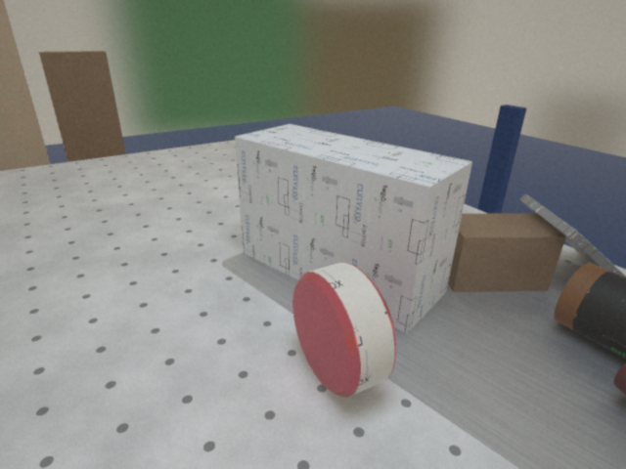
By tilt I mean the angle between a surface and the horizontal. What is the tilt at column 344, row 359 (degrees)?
89

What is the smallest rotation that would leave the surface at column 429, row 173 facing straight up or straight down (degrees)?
0

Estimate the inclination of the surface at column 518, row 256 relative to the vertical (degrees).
0

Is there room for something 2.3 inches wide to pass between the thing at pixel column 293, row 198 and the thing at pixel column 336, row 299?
No.

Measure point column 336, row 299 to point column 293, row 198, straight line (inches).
5.8

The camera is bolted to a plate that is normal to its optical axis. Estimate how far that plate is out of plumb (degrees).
27

